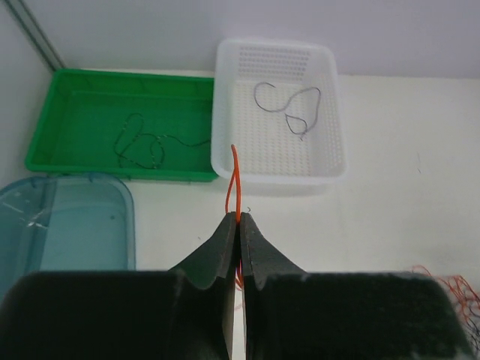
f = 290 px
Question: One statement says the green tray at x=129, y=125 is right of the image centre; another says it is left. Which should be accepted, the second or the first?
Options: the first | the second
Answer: the second

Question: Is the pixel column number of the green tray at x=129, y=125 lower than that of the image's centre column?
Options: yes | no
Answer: yes

